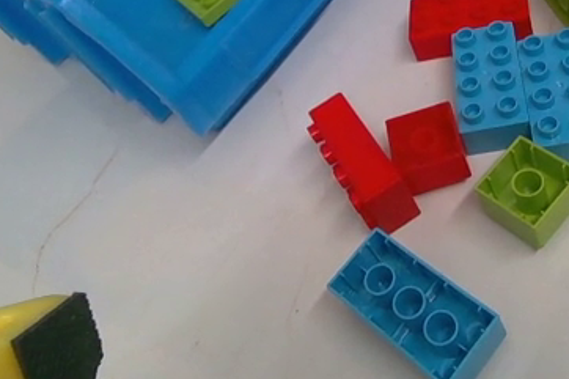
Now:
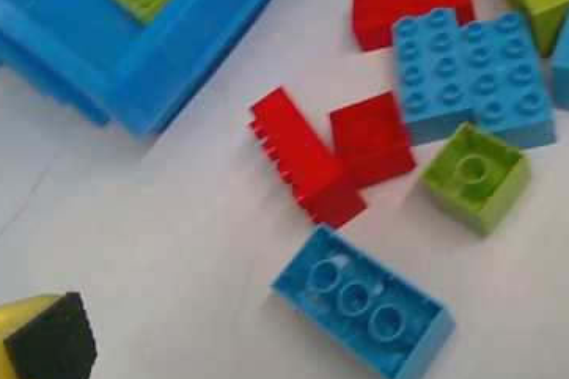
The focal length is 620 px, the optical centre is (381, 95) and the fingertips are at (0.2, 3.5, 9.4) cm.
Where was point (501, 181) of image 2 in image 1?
[556, 196]
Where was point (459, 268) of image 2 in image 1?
[512, 278]
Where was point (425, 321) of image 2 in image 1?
[478, 328]
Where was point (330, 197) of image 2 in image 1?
[386, 202]
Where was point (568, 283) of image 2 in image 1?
out of view
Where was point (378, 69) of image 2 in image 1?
[434, 79]
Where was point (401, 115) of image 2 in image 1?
[458, 125]
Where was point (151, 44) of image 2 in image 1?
[216, 46]
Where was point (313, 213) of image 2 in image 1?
[368, 217]
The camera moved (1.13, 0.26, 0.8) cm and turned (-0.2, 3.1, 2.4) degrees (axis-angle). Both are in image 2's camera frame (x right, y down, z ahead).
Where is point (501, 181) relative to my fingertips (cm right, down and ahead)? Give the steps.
Match in image 1: (556, 196)
Lens distortion: small
Without the rotation = (556, 196) rotated by (0.2, -3.1, -2.4) degrees = (524, 186)
Disparity in x = 524 - 501 = 23 px
Pixels from centre = 524 - 381 = 143 px
Depth = (focal length * move right - pixels from centre * move ahead) / disparity = (620 * 1.13 - 143 * 0.8) / 23 = (700.6 - 114.4) / 23 = 586.2 / 23 = 25.5 cm
Right of the camera = (x - centre x) * depth / focal length = (501 - 381) * 25.5 / 620 = 4.9 cm
Down from the camera = (y - centre y) * depth / focal length = (181 - 95) * 25.5 / 620 = 3.5 cm
Offset = (right, down, depth) - fingertips = (4.9, 3.5, 25.5) - (0.2, 3.5, 9.4) = (4.7, 0.0, 16.1) cm
If I closed now, would that point be between the fingertips? no
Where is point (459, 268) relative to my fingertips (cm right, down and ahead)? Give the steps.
Match in image 1: (512, 278)
Lens distortion: small
Without the rotation = (512, 278) rotated by (0.2, -3.1, -2.4) degrees = (485, 269)
Disparity in x = 485 - 459 = 26 px
Pixels from centre = 485 - 381 = 104 px
Depth = (focal length * move right - pixels from centre * move ahead) / disparity = (620 * 1.13 - 104 * 0.8) / 26 = (700.6 - 83.2) / 26 = 617.4 / 26 = 23.7 cm
Right of the camera = (x - centre x) * depth / focal length = (459 - 381) * 23.7 / 620 = 3.0 cm
Down from the camera = (y - centre y) * depth / focal length = (268 - 95) * 23.7 / 620 = 6.6 cm
Offset = (right, down, depth) - fingertips = (3.0, 6.6, 23.7) - (0.2, 3.5, 9.4) = (2.8, 3.1, 14.3) cm
If I closed now, would that point be between the fingertips? no
